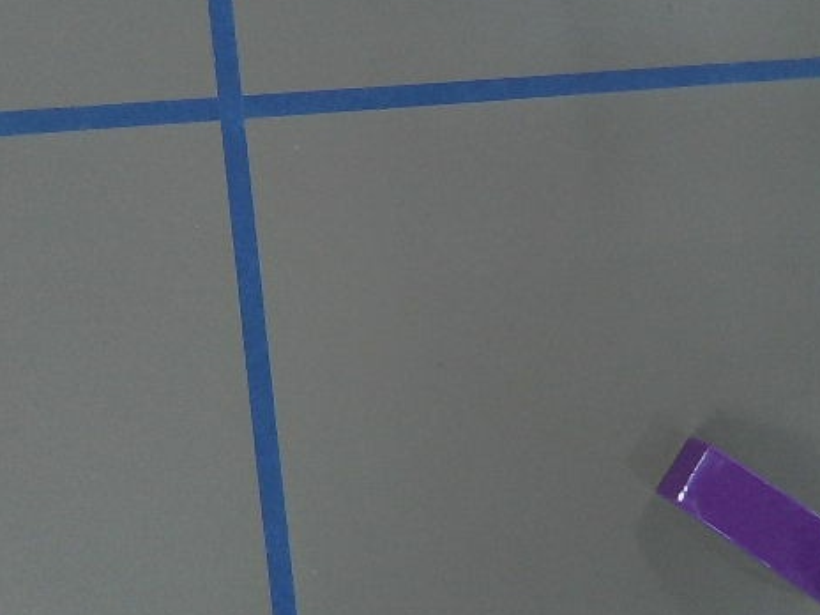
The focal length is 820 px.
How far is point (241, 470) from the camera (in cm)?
34.8
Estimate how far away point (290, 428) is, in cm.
35.2
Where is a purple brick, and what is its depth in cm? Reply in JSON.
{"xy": [780, 534], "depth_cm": 36.3}
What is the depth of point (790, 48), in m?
0.395
